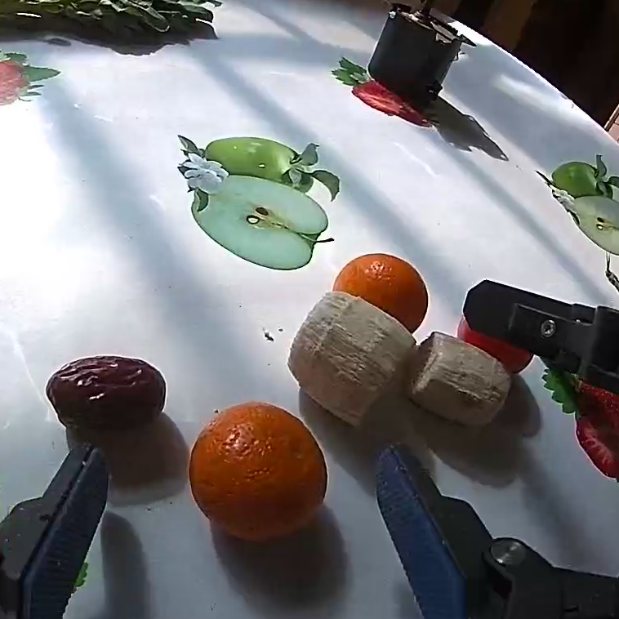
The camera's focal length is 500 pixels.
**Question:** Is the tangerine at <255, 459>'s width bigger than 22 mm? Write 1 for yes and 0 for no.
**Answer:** 1

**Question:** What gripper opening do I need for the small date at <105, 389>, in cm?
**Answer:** 1.9 cm

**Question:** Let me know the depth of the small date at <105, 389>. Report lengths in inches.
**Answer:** 4.9 in

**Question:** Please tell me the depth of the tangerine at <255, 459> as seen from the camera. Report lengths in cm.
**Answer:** 11.3 cm

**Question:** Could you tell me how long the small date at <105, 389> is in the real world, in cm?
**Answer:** 3.2 cm

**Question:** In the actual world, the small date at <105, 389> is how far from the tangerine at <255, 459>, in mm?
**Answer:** 43 mm

